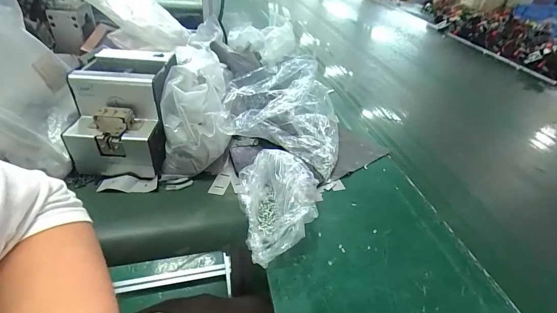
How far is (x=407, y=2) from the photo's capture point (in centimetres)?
218.7

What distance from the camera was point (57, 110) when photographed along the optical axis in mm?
505

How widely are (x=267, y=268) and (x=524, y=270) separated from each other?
3.700ft

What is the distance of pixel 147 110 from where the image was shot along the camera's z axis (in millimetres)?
482

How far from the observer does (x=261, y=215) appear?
453 millimetres

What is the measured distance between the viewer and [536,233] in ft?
3.597

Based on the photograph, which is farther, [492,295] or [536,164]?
[536,164]

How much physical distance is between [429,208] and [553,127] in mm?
857

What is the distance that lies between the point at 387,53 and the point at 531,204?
751 millimetres

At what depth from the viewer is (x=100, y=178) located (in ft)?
1.600

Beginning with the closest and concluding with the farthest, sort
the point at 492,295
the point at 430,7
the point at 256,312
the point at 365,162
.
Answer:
the point at 492,295 → the point at 256,312 → the point at 365,162 → the point at 430,7

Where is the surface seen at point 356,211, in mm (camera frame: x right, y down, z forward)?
(122, 86, 483)

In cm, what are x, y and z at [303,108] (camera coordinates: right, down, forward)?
(5.4, -10.2, 65.8)

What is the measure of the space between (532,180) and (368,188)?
0.934m

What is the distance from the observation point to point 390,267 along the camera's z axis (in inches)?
15.93

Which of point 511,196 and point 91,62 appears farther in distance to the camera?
point 511,196

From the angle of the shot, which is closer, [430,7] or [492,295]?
[492,295]

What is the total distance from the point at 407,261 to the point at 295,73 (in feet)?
1.172

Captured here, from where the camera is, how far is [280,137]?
56.4 cm

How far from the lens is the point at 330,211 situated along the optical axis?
47.9 cm

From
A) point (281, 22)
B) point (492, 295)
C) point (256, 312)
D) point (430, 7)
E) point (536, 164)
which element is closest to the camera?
point (492, 295)

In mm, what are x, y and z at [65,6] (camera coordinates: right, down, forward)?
(-402, -283, 582)

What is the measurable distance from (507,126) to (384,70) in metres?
0.488
